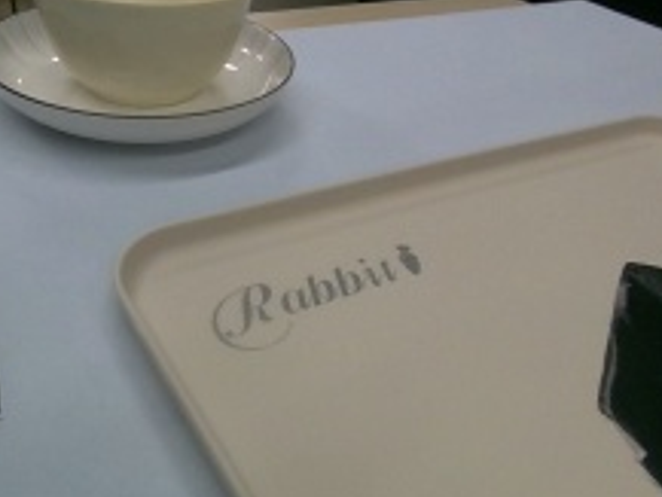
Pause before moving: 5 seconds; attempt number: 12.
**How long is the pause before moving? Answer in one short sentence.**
The pause before moving is 5 seconds.

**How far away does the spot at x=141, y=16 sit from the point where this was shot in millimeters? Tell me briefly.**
Roughly 307 millimeters from the viewpoint.

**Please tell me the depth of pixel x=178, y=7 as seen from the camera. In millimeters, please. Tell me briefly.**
Somewhere near 311 millimeters.

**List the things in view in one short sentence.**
There is a cup on a saucer, a cream tray with lettering and a dark object at the right edge, on a pale blue surface.

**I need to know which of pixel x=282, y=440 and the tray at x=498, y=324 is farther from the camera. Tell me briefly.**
I think the tray at x=498, y=324.

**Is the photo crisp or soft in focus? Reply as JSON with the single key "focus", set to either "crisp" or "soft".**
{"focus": "soft"}

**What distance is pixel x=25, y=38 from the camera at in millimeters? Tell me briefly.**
387 millimeters from the camera.

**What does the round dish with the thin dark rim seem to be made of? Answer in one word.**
Ceramic

